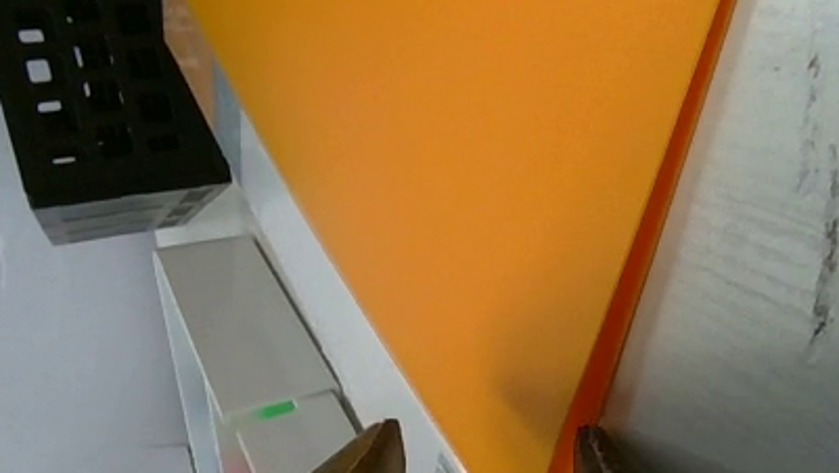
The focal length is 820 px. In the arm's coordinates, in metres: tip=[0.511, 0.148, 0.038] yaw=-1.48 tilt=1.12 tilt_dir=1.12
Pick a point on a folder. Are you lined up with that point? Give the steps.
Folder: pixel (463, 107)
Where the gripper would land if lowered straight down: (532, 427)
Offset right in the image ≈ -0.027 m
Offset up in the image ≈ 0.056 m
Image right, in the arm's axes = (cos(yaw), sin(yaw)) = (cos(-1.48), sin(-1.48)) = (0.091, -0.996)
Image up, in the arm's axes = (-sin(yaw), cos(yaw)) = (0.996, 0.091)
Move = offset right × image right + offset up × image up = -0.027 × (0.091, -0.996) + 0.056 × (0.996, 0.091) = (0.053, 0.032) m
New position = tip + move = (0.511, 0.148) + (0.053, 0.032) = (0.564, 0.180) m
Distance to move = √(0.053² + 0.032²) = 0.062 m
Lined up (within 0.02 m)? 0.062 ≥ 0.02, so no
